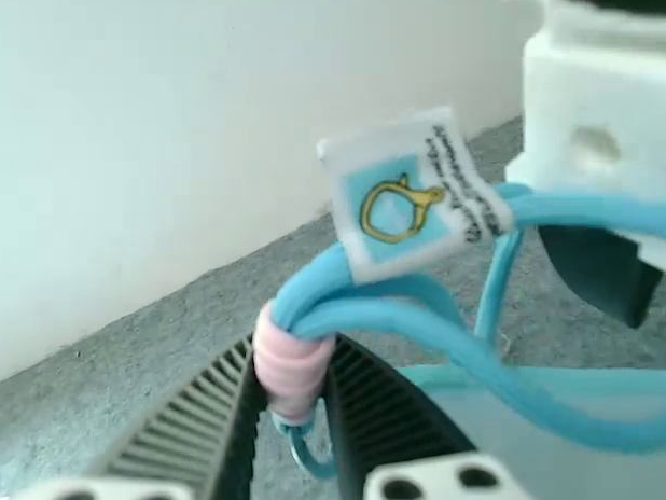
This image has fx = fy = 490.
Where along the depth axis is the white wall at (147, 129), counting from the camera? Approx. 41.4 centimeters.
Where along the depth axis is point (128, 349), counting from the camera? Approx. 43.4 centimeters.
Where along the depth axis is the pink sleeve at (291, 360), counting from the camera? Approx. 10.1 centimeters.
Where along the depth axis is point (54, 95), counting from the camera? Approx. 38.6 centimeters.
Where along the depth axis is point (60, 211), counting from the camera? Approx. 43.5 centimeters.
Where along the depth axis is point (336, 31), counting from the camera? Approx. 40.3 centimeters.
